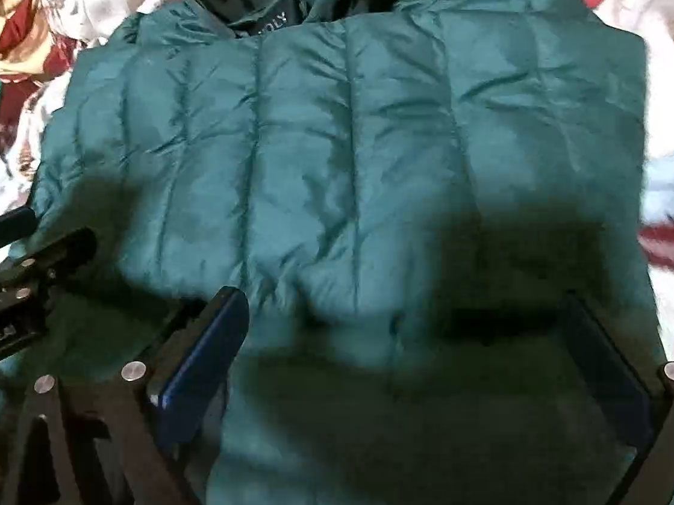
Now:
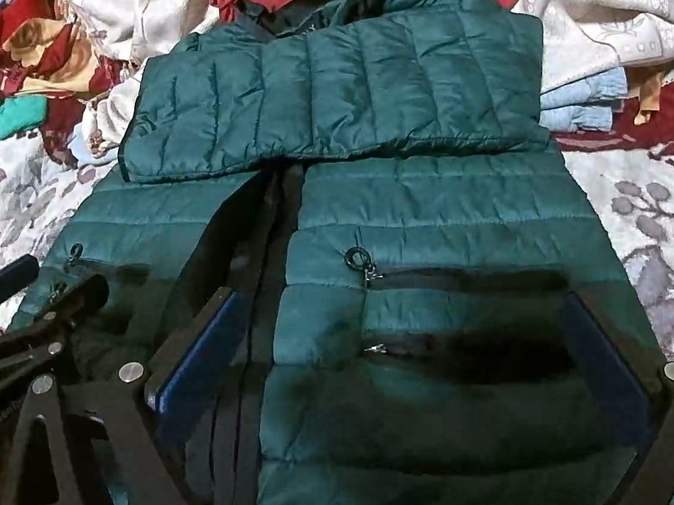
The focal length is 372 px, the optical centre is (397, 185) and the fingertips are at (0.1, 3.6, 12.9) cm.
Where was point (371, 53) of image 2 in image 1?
[368, 91]
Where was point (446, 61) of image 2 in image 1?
[504, 123]
